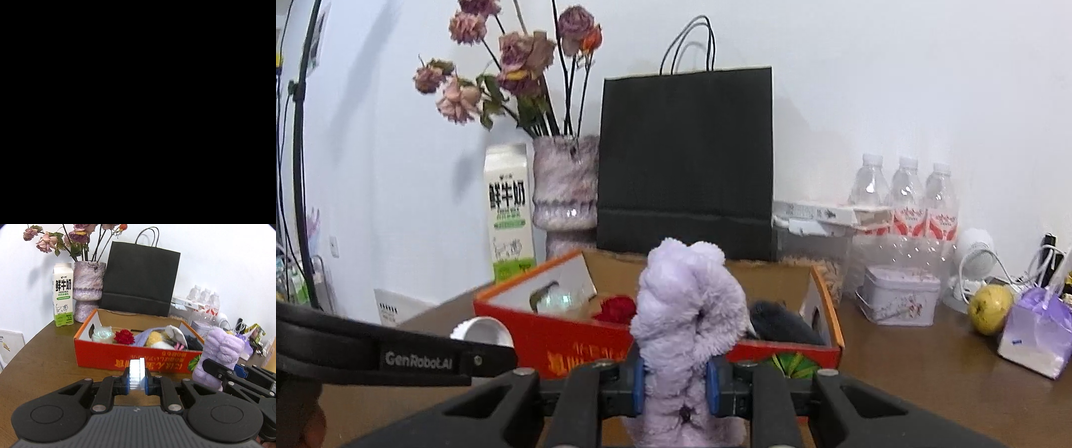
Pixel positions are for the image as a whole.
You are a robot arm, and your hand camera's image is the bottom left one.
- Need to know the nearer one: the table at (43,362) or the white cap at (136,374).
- The white cap is the nearer one.
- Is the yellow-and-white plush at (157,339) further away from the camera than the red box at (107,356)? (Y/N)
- Y
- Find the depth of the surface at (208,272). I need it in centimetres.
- 50.4 centimetres.
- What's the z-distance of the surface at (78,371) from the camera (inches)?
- It's about 9.8 inches away.
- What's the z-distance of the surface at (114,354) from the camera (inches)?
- 9.8 inches from the camera.
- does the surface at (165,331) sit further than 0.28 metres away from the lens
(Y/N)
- Y
